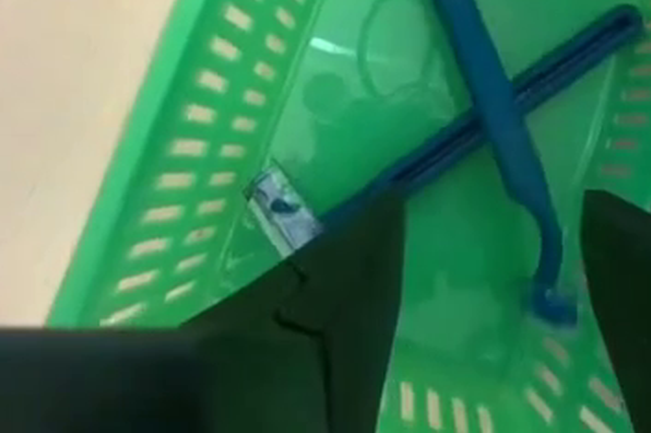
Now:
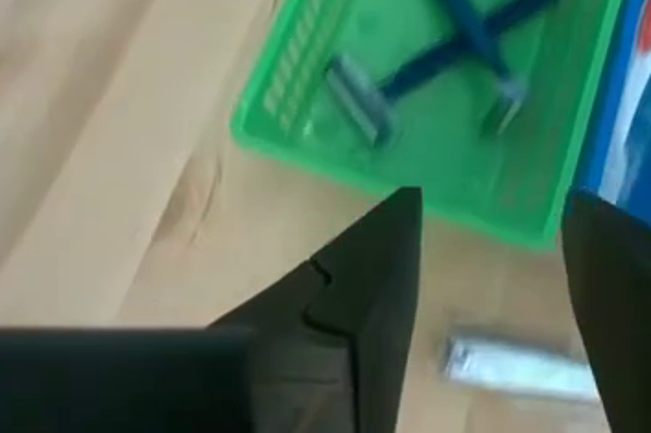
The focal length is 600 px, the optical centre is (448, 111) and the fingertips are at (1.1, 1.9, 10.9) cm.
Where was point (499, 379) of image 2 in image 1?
out of view
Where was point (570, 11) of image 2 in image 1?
out of view
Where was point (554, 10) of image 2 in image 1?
[630, 59]
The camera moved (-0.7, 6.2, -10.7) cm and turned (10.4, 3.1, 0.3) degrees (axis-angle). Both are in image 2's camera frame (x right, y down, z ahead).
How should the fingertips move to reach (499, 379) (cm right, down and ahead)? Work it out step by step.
Match in image 1: out of view, so can't triangulate
Depth by eye ≈ 23.3 cm
Right of the camera = (x - centre x) × depth / focal length = (499 - 448) × 23.3 / 600 = 2.0 cm
Down from the camera = (y - centre y) × depth / focal length = (379 - 111) × 23.3 / 600 = 10.4 cm
From the fingertips = (right, down, depth) - fingertips = (2.0, 10.4, 23.3) - (1.1, 1.9, 10.9) = (0.9, 8.5, 12.4) cm
If I closed now, would that point be between the fingertips? no
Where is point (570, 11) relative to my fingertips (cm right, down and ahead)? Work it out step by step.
Match in image 1: out of view, so can't triangulate
Depth by eye ≈ 25.8 cm
Right of the camera = (x - centre x) × depth / focal length = (570 - 448) × 25.8 / 600 = 5.2 cm
Down from the camera = (y - centre y) × depth / focal length = (11 - 111) × 25.8 / 600 = -4.3 cm
From the fingertips = (right, down, depth) - fingertips = (5.2, -4.3, 25.8) - (1.1, 1.9, 10.9) = (4.1, -6.2, 14.9) cm
If I closed now, would that point be between the fingertips? no
